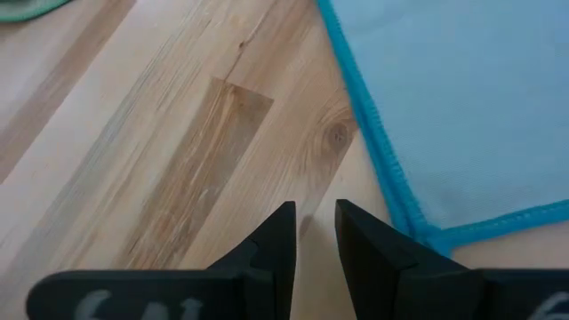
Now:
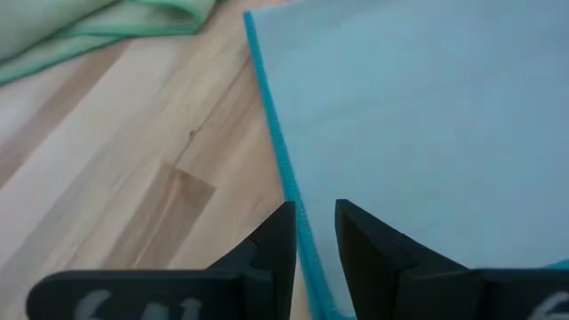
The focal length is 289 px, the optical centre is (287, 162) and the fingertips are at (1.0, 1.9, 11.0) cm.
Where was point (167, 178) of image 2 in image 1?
[219, 93]
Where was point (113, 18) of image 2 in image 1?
out of view
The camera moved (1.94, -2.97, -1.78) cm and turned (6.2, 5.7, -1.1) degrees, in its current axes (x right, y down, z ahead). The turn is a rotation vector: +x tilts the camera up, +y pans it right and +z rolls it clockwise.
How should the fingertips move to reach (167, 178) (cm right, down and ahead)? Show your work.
Match in image 1: (219, 93)
Lens distortion: small
With the camera's turn undone = (219, 93) rotated by (-6.2, -5.7, 1.1) degrees = (191, 122)
Disparity in y = 122 - 178 = -56 px
Pixels from centre = 122 - 162 = -40 px
Depth = (focal length * move down - pixels from centre * move ahead) / disparity = (289 * (-2.97) - (-40) * (-1.78)) / (-56) = (-858.33 - 71.2) / (-56) = -929.53 / (-56) = 16.6 cm
Right of the camera = (x - centre x) * depth / focal length = (167 - 287) * 16.6 / 289 = -6.9 cm
Down from the camera = (y - centre y) * depth / focal length = (178 - 162) * 16.6 / 289 = 0.9 cm
From the fingertips = (right, down, depth) - fingertips = (-6.9, 0.9, 16.6) - (1.0, 1.9, 11.0) = (-7.9, -1.0, 5.6) cm
Between the fingers? no
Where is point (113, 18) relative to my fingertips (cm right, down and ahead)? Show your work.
Match in image 1: out of view, so can't triangulate
Depth: about 22.2 cm
Right of the camera: about -13.5 cm
Down from the camera: about -11.3 cm
From the fingertips = (right, down, depth) - fingertips = (-13.5, -11.3, 22.2) - (1.0, 1.9, 11.0) = (-14.5, -13.2, 11.2) cm
Between the fingers? no
